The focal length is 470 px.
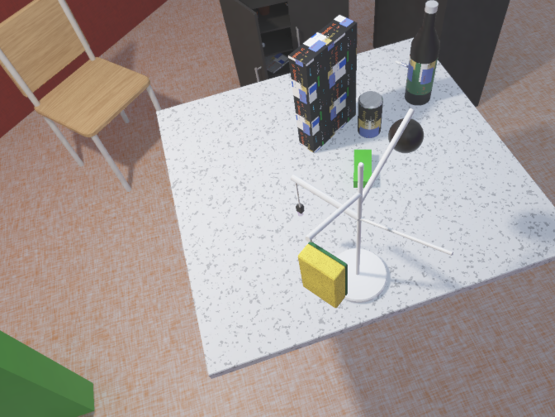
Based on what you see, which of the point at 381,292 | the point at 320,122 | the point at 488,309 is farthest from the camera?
the point at 488,309

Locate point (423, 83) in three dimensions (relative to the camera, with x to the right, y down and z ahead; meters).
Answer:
(0.410, -0.349, 1.294)

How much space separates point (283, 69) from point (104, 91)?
998 mm

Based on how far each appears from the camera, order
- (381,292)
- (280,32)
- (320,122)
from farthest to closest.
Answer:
(280,32), (320,122), (381,292)

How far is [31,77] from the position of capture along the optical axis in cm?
224.6

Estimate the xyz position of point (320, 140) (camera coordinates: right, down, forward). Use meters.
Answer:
(0.121, -0.190, 1.293)

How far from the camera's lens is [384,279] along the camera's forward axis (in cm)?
105.0

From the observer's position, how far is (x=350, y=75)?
48.37 inches

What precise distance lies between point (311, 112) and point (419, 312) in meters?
1.16

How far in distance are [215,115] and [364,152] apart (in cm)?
48.7

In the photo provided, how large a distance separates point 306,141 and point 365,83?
0.32 meters

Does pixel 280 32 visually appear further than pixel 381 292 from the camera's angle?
Yes

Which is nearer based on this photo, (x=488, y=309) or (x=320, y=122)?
(x=320, y=122)

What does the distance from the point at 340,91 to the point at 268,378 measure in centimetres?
121.0

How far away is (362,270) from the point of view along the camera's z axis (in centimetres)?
107.0

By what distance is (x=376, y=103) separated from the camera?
3.995 ft

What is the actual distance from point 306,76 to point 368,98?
227 mm

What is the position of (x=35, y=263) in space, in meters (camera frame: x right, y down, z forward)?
(-1.197, 0.273, 2.354)

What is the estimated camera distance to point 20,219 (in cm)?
252.8

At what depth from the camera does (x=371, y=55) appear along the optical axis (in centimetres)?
151.5

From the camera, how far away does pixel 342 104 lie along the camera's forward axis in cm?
127.8

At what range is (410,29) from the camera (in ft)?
7.79

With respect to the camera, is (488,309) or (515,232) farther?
(488,309)
